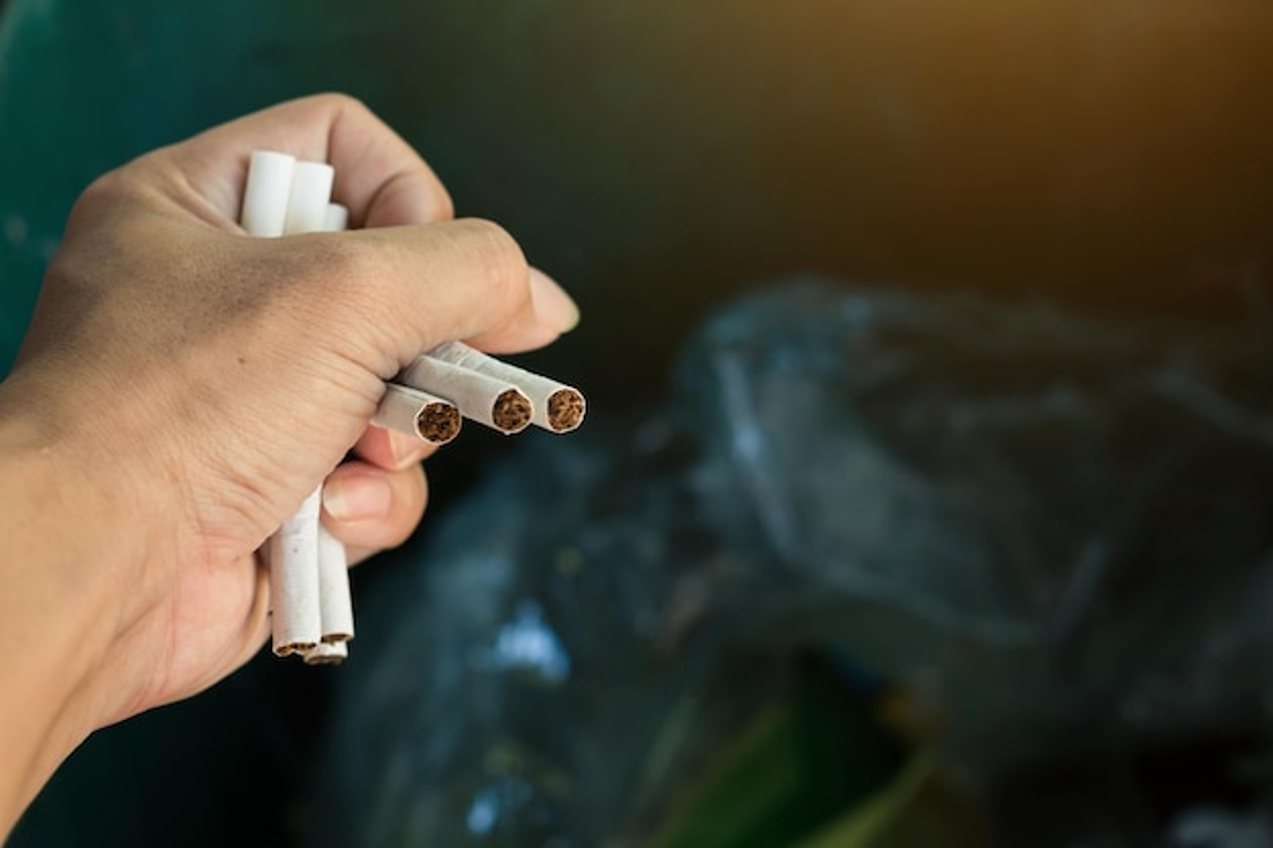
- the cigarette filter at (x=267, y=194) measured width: 0.7 centimeters
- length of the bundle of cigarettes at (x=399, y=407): 7.9 centimeters
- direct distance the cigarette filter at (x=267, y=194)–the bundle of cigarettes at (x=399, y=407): 5.6 centimeters
